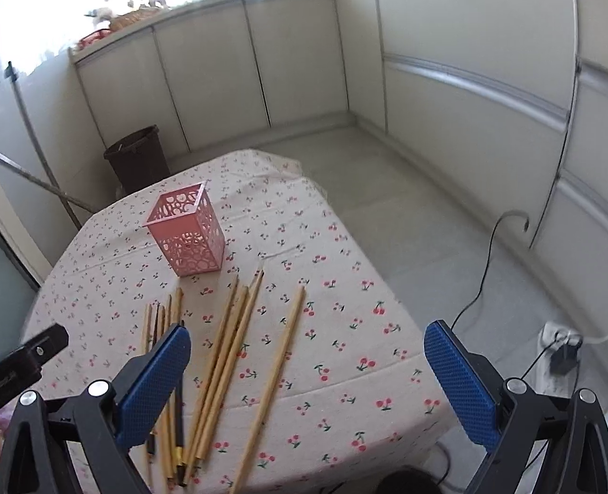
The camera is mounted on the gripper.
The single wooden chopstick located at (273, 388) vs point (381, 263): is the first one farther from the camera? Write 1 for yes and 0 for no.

0

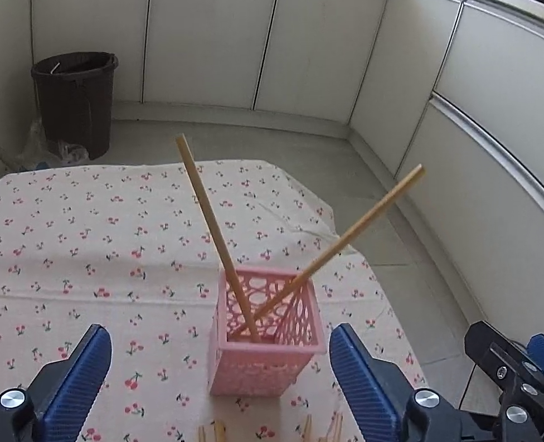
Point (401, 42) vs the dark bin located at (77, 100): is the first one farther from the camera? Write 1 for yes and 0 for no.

1

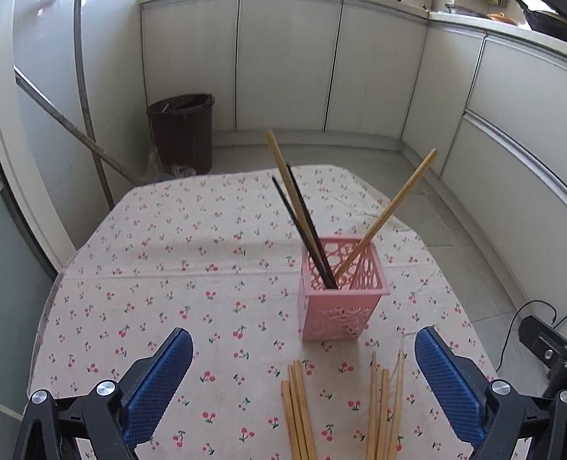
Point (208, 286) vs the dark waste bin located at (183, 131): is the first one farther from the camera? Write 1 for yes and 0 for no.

0

